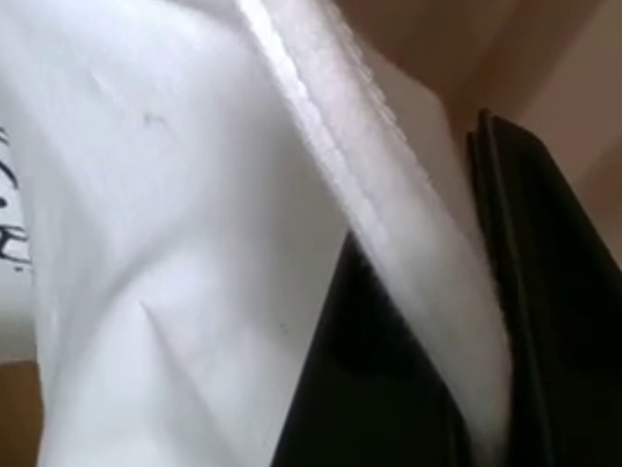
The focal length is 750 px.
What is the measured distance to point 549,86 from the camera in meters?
0.704

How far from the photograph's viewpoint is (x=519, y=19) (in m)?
0.683

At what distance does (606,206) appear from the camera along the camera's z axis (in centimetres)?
77.7

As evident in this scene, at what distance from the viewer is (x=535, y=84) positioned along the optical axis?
726mm
